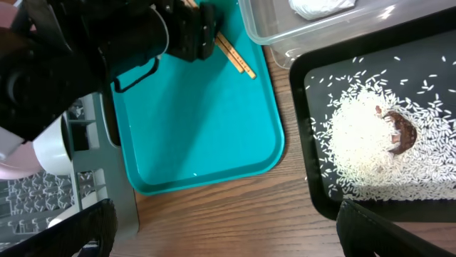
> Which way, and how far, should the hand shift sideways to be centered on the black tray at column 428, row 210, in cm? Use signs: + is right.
20.5
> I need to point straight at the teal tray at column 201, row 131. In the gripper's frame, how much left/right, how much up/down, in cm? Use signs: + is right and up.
[-4.0, -8.9]
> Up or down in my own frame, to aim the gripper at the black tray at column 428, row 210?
down
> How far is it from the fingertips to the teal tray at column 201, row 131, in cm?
28.0
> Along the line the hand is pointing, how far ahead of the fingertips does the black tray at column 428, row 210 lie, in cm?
10.7
